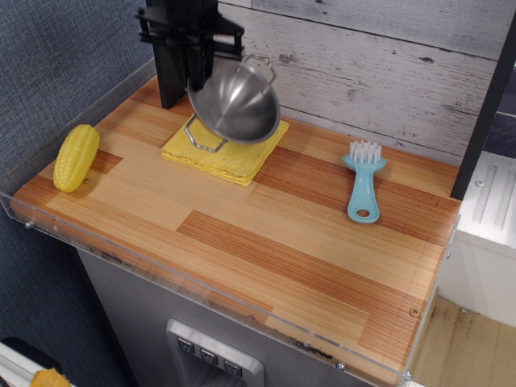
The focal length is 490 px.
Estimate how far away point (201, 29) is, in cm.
42.2
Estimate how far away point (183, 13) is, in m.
0.41
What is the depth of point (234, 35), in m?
0.42
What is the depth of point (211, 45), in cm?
43.7
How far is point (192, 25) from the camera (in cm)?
41.8
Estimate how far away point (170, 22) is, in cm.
42.4
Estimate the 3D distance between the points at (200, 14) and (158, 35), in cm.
5.2
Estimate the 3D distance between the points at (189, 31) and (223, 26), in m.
0.03
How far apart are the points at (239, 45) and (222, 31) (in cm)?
2.0
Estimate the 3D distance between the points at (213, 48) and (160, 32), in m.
0.06
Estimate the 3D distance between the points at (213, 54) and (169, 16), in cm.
4.9
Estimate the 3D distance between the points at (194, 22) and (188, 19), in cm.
0.6
